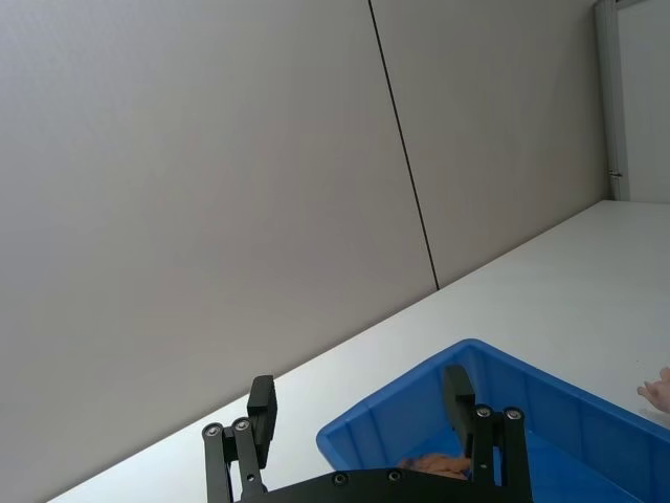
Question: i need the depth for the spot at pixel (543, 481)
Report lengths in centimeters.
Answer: That's 31 cm.

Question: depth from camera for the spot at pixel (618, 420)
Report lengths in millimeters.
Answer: I'd say 269 mm.

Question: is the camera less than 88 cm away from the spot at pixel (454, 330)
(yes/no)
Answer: yes

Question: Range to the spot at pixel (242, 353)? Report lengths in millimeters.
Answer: Looks like 529 mm.

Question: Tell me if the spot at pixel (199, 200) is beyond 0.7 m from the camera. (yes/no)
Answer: no

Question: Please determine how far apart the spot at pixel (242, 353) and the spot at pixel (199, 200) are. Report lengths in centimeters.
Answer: 20 cm

